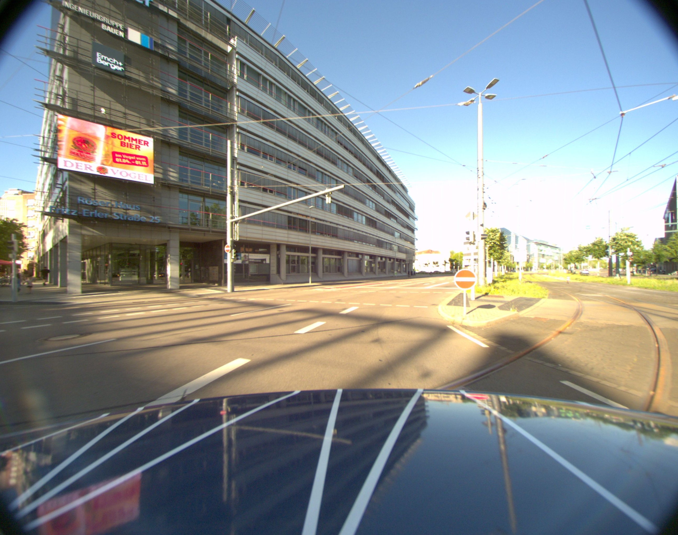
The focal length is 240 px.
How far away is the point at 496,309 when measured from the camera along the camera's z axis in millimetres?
8890

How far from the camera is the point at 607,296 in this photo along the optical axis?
1226 cm

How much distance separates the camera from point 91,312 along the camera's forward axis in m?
10.1

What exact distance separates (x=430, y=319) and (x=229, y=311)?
7.65m

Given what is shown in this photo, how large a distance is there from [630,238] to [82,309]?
48.1 meters

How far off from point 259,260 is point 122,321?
17.1 m

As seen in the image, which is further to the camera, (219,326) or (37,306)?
(37,306)

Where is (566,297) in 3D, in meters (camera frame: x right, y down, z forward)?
(11.77, 1.40, 12.36)

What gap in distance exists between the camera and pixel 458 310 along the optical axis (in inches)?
311

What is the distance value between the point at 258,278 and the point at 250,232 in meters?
5.18

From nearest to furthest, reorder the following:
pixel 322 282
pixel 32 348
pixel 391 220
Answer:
pixel 32 348
pixel 322 282
pixel 391 220

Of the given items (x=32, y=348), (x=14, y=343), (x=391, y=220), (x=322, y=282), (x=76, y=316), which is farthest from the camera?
(x=391, y=220)

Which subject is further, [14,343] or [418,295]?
[418,295]

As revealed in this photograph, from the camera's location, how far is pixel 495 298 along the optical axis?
1159 cm

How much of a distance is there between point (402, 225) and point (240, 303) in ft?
179

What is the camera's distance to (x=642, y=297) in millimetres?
11466

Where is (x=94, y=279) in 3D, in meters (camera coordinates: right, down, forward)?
(-24.75, 0.93, 24.00)

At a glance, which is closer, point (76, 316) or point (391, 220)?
point (76, 316)

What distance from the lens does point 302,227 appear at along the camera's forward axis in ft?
87.9

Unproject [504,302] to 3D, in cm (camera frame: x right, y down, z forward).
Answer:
(719, 141, 1040)

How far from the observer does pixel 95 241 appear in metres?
17.8

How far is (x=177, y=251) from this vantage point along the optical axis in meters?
18.7

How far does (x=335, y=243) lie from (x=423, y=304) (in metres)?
22.4
